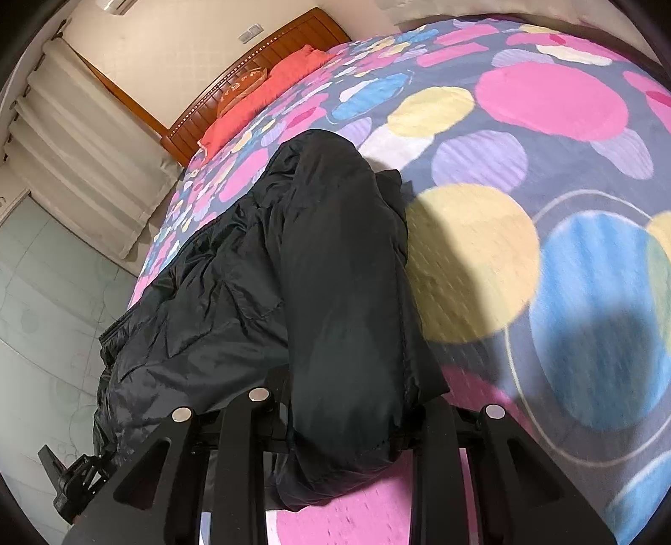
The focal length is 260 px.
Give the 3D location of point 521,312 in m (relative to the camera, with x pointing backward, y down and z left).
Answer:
(-0.101, 0.019, -0.090)

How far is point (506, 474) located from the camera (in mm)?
38

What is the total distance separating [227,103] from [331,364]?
59.68 inches

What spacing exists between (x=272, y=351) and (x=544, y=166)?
21.2cm

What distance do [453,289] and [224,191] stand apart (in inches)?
21.26

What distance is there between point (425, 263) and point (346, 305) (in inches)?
3.03

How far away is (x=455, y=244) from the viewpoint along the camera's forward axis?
140 millimetres

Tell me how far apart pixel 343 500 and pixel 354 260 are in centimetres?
12.1

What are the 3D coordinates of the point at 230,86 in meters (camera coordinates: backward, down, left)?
(-1.106, -1.055, 0.595)

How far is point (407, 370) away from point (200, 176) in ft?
4.298

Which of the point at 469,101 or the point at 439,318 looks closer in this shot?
the point at 439,318

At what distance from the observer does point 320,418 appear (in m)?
0.075

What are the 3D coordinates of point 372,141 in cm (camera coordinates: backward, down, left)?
(-25.0, -14.0, -3.9)

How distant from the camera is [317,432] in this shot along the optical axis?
0.074 meters

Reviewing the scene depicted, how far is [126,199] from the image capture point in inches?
59.77

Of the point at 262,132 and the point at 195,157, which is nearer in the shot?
the point at 262,132

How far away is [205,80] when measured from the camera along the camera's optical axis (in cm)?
124.7

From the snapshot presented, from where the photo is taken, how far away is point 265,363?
0.147 metres

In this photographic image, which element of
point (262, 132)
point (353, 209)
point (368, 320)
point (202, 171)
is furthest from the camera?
point (202, 171)

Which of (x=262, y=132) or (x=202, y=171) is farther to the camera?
(x=202, y=171)

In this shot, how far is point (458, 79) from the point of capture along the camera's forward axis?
0.220 metres

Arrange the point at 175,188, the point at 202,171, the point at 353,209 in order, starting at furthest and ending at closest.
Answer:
1. the point at 175,188
2. the point at 202,171
3. the point at 353,209

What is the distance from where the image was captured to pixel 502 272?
11.5 cm
